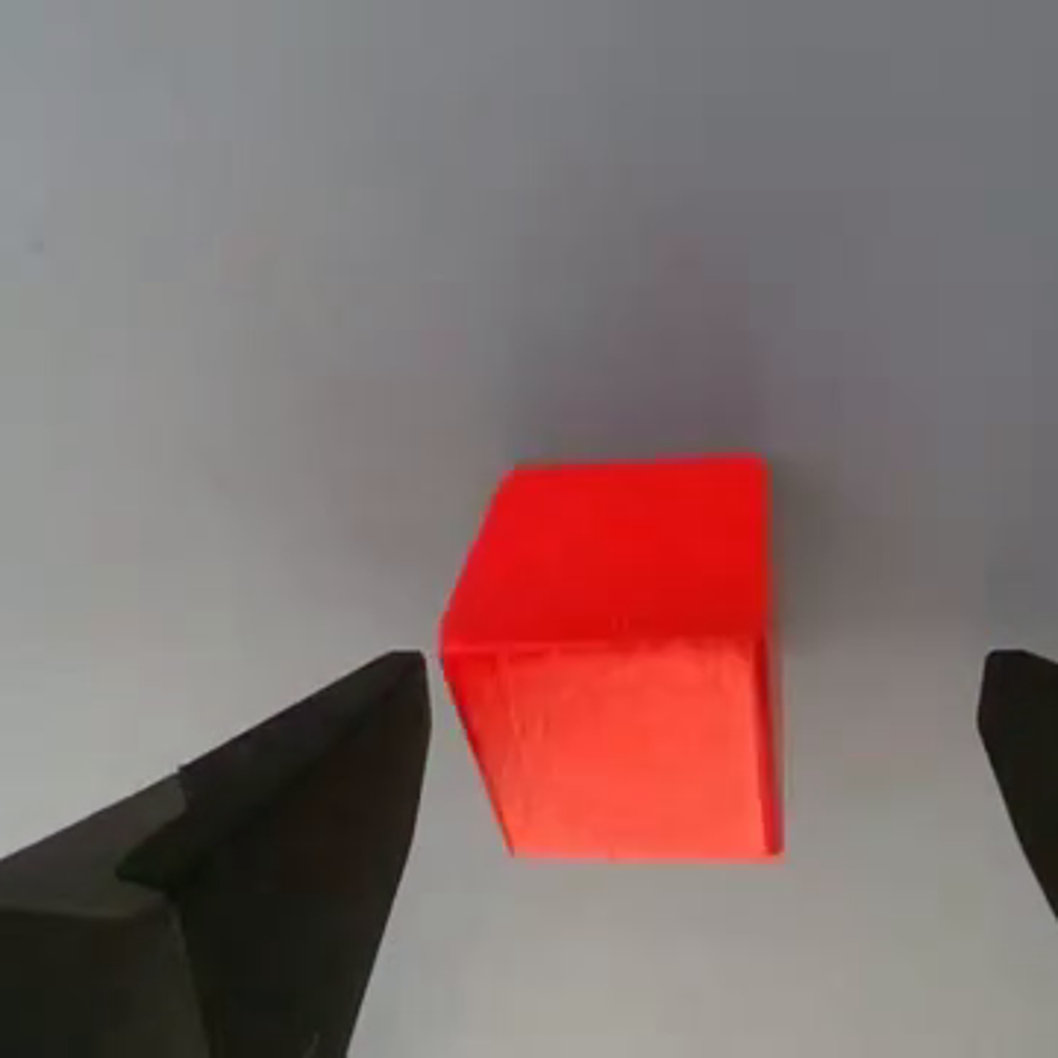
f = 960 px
[request] For a 1.6 cm opening, is the red cube at [618, 656] narrow enough?
[reply] No
[request] wondering how long the red cube at [618, 656] is
Use centimeters. No need to be exact. Just the number.
[reply] 4
